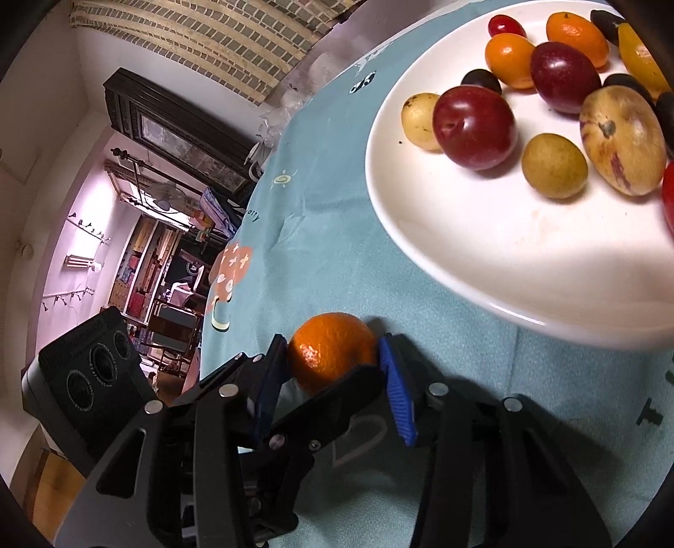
Depth of point column 268, row 282 from the viewer? (Unit: centimeters)
=> ~26.3cm.
Which lies at the greater depth: the orange at column 332, row 352 or point column 211, row 312?
=> Point column 211, row 312.
Say which is more distant from the camera: the plums at column 473, row 126 or point column 418, row 354.
=> Point column 418, row 354.
What's the distance from my viewpoint to the white plate at column 484, row 235? (Unit: centimeters)
=> ~9.6cm.
